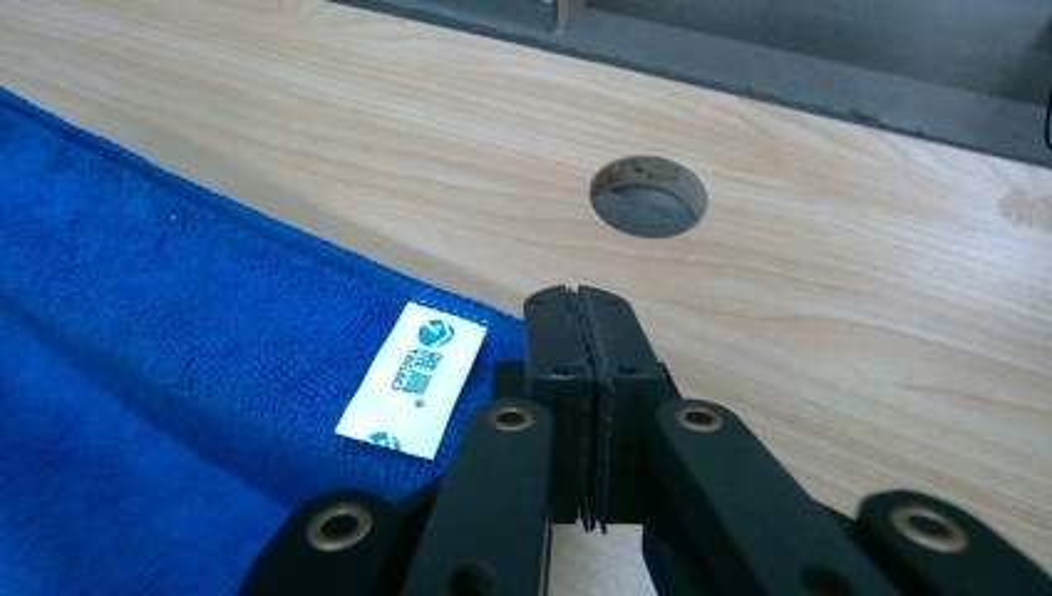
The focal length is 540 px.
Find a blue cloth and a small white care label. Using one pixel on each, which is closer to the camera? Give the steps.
Blue cloth: at (194, 324), depth: about 19.0 cm
Small white care label: at (400, 408), depth: about 16.4 cm
Comparison: 16.4 < 19.0
Closer to the camera: small white care label
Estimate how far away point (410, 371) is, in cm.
17.2
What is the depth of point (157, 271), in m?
0.207
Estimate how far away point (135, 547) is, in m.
0.146
